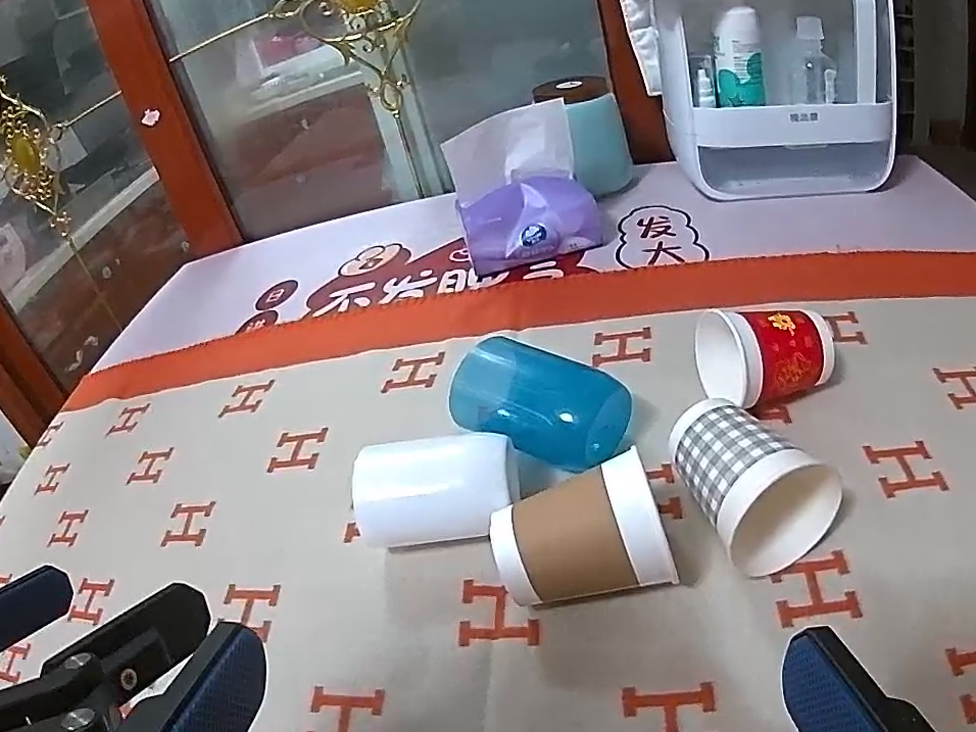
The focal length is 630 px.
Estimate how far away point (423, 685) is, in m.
0.331
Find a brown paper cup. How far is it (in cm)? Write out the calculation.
Location: (589, 535)
Opposite edges: (498, 566), (659, 514)
Apparent span = sqrt((659 - 498)^2 + (566 - 514)^2) = 169 px
Physical span ≈ 8.6 cm
Depth = focal length * physical span / apparent span = 630 * 8.6 / 169 = 32.1 cm
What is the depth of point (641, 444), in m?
0.423
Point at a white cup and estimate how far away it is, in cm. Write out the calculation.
Location: (436, 489)
Opposite edges: (352, 499), (516, 480)
Apparent span = sqrt((516 - 352)^2 + (499 - 480)^2) = 165 px
Physical span ≈ 10.0 cm
Depth = focal length * physical span / apparent span = 630 * 10.0 / 165 = 38.2 cm
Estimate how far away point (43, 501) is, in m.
0.541
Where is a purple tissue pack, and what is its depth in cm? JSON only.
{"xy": [544, 217], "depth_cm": 59.7}
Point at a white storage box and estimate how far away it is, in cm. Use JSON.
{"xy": [782, 148], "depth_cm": 60.1}
